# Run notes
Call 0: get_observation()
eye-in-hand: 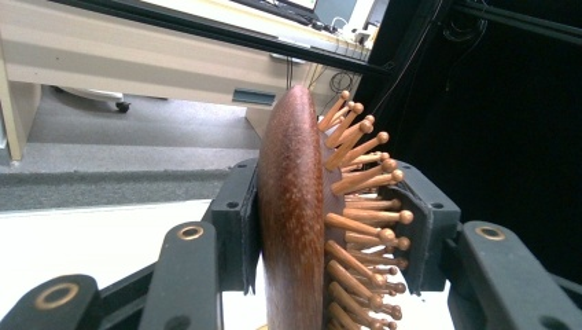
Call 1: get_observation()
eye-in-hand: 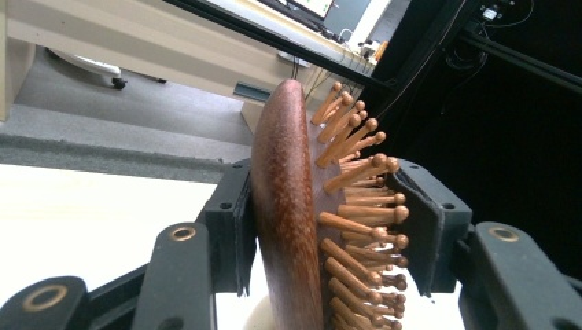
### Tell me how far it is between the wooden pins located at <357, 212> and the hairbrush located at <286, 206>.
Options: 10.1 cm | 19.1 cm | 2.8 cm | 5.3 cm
2.8 cm

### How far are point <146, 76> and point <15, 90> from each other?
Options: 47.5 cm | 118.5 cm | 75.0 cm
75.0 cm

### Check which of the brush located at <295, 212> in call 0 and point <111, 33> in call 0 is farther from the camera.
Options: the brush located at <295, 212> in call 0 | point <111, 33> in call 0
point <111, 33> in call 0

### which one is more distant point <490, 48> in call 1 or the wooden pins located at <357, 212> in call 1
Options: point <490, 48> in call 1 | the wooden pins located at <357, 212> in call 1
point <490, 48> in call 1

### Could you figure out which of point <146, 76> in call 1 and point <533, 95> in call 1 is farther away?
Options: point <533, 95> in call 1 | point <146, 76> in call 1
point <146, 76> in call 1

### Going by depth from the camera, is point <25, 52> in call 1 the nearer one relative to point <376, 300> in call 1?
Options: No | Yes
No

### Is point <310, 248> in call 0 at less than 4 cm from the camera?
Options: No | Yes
No

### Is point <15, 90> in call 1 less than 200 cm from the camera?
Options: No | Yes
Yes

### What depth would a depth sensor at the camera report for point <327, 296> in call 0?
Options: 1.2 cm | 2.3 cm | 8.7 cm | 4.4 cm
8.7 cm

